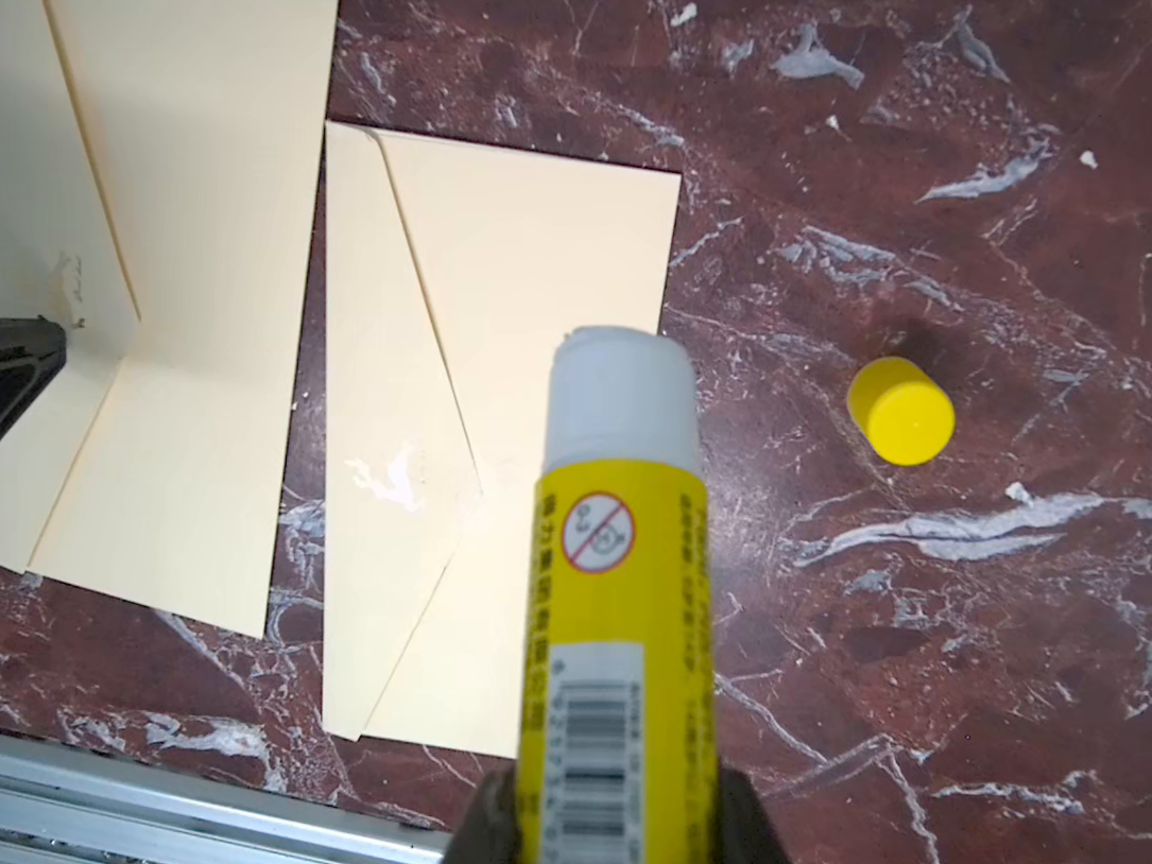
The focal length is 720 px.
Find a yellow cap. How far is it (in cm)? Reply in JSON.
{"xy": [905, 418], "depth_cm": 21.3}
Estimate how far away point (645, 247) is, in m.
0.23
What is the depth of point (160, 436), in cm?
26.0
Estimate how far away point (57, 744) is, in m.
0.32
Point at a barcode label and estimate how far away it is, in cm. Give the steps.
Location: (594, 785)
Endpoints: (542, 831), (641, 831)
Apparent size = 641 - 542 = 99 px
True size ~ 1.1 cm
Depth = focal length * true size / apparent size = 720 * 1.1 / 99 = 8.0 cm
